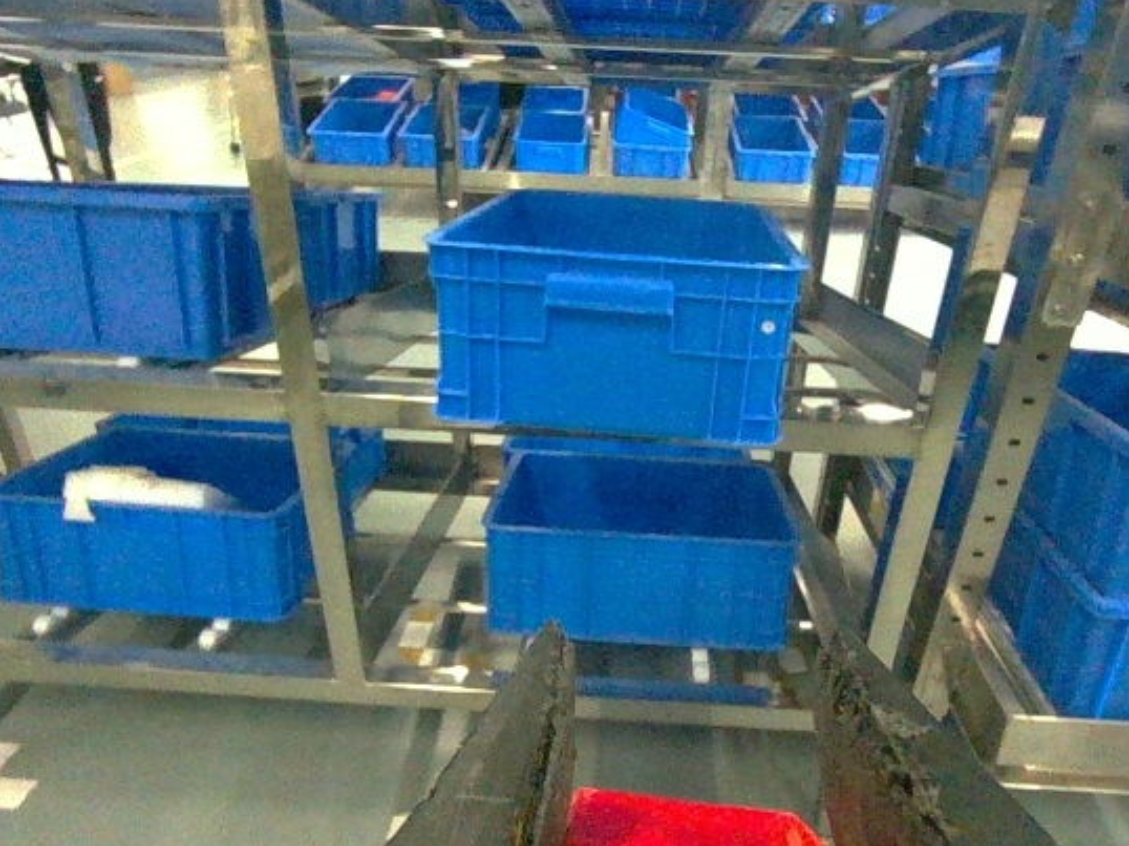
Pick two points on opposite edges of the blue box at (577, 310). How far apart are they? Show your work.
Actual size ≈ 30.4 cm
Endpoints: (438, 299), (792, 328)
Size in pixels = √((792 - 438)² + (328 - 299)²) = 355 px
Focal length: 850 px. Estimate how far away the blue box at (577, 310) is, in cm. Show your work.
Depth = focal length × actual size / size in pixels = 850 × 30.4 / 355 = 72.8 cm
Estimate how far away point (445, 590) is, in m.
1.514
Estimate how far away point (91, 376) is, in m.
0.880
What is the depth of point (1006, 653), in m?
1.057
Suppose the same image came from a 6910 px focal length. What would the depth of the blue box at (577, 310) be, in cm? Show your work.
Depth = focal length × actual size / size in pixels = 6910 × 30.4 / 355 = 591.7 cm
